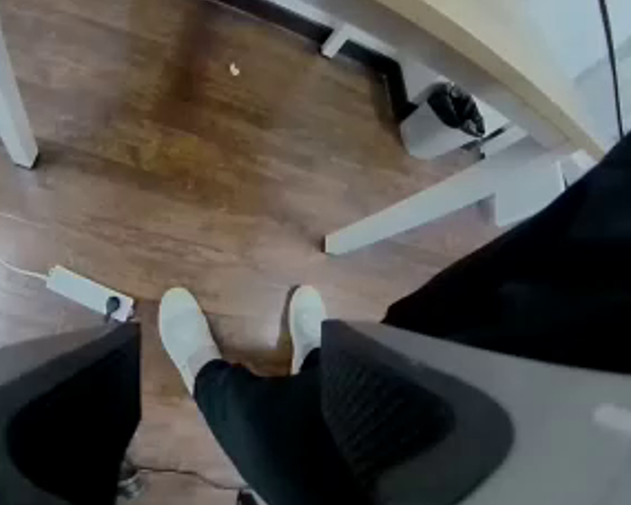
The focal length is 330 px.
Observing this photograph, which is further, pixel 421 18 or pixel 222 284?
pixel 222 284

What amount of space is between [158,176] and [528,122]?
810 millimetres

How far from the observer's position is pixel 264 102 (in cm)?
105.5

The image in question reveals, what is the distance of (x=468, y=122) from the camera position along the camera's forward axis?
4.069 ft

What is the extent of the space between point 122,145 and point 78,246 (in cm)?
30.2

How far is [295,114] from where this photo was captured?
3.670ft

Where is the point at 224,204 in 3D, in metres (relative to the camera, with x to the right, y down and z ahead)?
(-0.248, -0.127, 0.893)

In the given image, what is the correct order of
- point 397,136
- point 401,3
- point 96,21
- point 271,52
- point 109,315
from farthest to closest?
point 397,136 → point 271,52 → point 96,21 → point 109,315 → point 401,3

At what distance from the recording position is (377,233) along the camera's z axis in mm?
878

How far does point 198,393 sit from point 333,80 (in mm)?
1218

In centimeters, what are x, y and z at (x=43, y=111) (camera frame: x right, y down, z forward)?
(-71.4, -34.6, 63.8)

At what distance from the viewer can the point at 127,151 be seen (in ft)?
2.490

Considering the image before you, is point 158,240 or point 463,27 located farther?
point 158,240

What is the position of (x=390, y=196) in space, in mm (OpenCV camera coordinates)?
(289, -207, 1281)

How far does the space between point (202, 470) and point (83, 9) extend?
1412mm

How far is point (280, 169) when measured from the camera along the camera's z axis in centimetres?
102.3

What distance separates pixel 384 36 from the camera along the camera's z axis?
296 millimetres

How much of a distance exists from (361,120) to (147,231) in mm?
957

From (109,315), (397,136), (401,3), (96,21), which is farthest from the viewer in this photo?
(397,136)

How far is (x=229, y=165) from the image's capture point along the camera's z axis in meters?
0.927

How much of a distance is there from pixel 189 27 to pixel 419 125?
0.996 meters

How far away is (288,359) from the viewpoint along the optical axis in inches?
35.95

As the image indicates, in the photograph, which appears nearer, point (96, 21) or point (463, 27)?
point (463, 27)
